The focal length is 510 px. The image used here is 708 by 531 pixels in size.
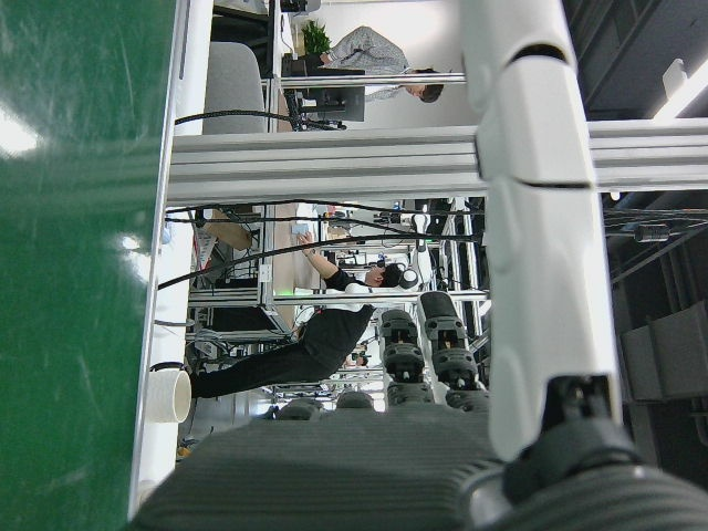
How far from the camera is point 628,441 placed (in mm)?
61

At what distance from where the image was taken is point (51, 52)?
19.6cm

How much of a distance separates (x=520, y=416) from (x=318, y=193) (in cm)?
41.8

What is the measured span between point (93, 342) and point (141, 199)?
0.291 ft

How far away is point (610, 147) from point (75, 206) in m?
0.43

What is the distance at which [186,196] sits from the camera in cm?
47.0

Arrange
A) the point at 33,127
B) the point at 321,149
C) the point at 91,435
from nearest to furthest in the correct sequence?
the point at 33,127
the point at 91,435
the point at 321,149

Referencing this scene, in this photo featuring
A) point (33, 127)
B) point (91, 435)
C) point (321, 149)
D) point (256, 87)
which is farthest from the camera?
point (256, 87)

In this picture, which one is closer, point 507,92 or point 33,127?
point 507,92

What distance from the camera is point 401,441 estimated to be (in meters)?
0.09

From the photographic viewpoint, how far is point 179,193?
47.0 centimetres

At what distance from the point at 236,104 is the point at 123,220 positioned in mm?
1369

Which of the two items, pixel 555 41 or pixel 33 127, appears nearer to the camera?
pixel 555 41

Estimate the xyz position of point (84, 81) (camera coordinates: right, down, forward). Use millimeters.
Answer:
(-117, -81, 221)

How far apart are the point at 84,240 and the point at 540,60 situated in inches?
7.91

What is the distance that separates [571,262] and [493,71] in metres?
0.03

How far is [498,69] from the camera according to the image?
0.244ft

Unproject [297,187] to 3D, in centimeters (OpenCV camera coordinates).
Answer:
(-5.3, -7.4, 46.5)

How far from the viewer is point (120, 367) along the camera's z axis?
246mm

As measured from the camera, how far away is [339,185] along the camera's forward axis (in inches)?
18.24

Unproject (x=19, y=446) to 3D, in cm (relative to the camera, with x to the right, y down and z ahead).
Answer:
(-11.3, 5.9, 17.1)

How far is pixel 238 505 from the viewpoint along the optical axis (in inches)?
2.78
